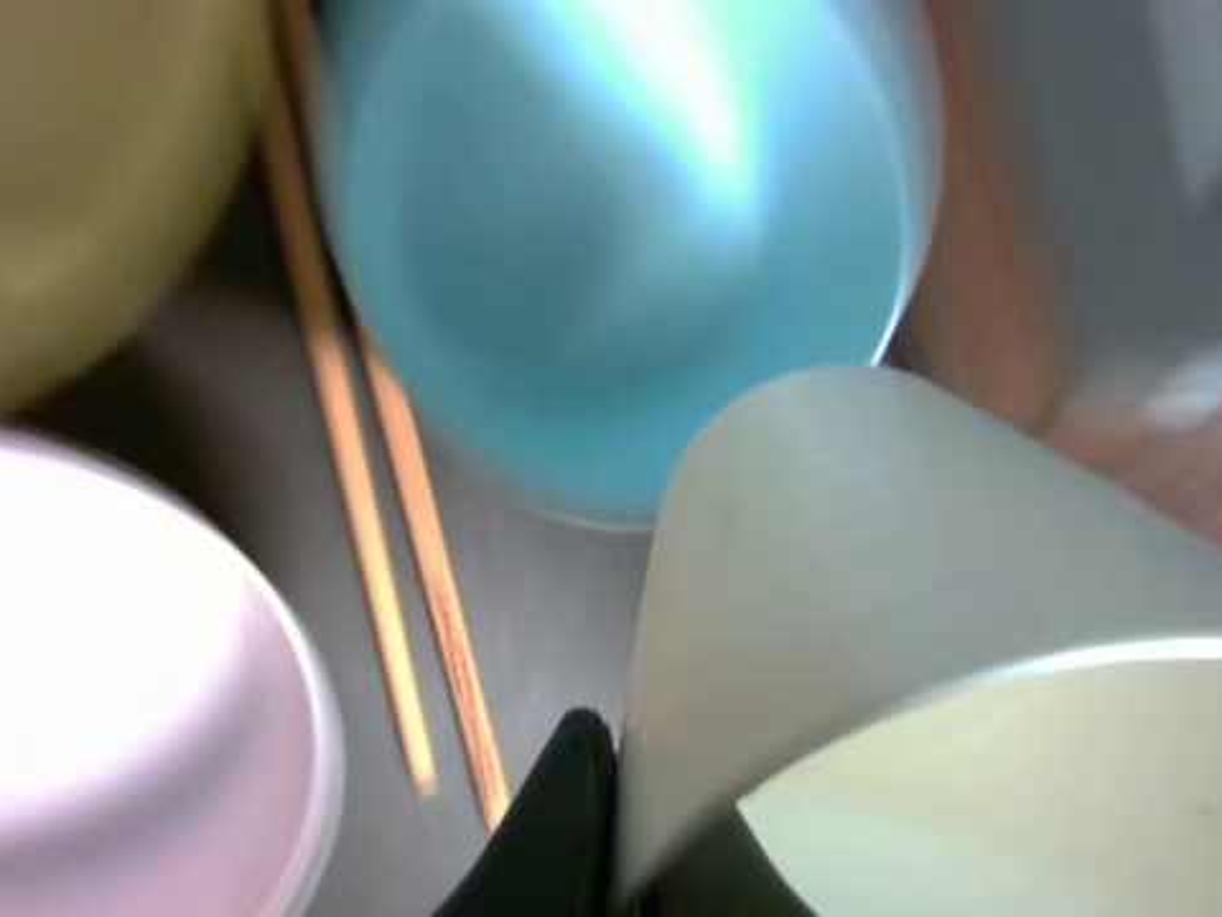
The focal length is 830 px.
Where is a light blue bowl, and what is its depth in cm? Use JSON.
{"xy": [632, 177], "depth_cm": 19.7}
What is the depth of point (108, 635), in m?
0.17
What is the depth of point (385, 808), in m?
0.21
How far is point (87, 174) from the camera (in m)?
0.16
